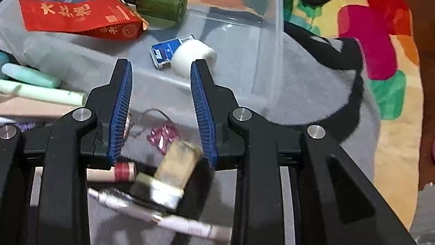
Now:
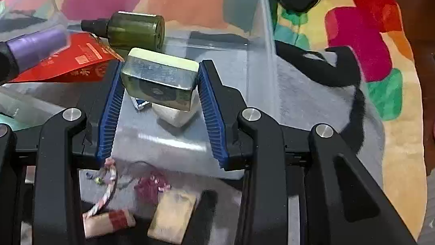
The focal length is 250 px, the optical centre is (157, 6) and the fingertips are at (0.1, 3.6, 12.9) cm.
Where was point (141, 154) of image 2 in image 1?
[157, 102]
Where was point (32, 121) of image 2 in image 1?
[59, 72]
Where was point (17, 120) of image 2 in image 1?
[43, 72]
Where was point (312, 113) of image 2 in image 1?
[313, 90]
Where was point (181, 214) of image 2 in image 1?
[186, 163]
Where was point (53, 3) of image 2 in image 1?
out of view
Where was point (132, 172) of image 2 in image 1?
[145, 122]
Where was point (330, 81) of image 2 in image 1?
[333, 63]
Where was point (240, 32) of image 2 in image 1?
[255, 12]
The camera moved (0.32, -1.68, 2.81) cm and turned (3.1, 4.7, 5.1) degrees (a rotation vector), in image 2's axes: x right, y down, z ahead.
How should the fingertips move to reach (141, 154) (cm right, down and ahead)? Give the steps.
Match in image 1: (157, 102)
Lens distortion: too large to triangulate
Depth by eye ≈ 14.7 cm
Right of the camera ≈ -1.1 cm
Down from the camera ≈ 10.0 cm
From the fingertips = (right, down, depth) - fingertips = (-1.1, 10.0, 14.7) - (0.1, 3.6, 12.9) = (-1.2, 6.4, 1.8) cm
Between the fingers? no
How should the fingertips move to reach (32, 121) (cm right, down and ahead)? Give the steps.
Match in image 1: (59, 72)
Lens distortion: too large to triangulate
Depth by eye ≈ 17.1 cm
Right of the camera ≈ -10.4 cm
Down from the camera ≈ 9.5 cm
From the fingertips = (right, down, depth) - fingertips = (-10.4, 9.5, 17.1) - (0.1, 3.6, 12.9) = (-10.5, 5.9, 4.2) cm
Between the fingers? no
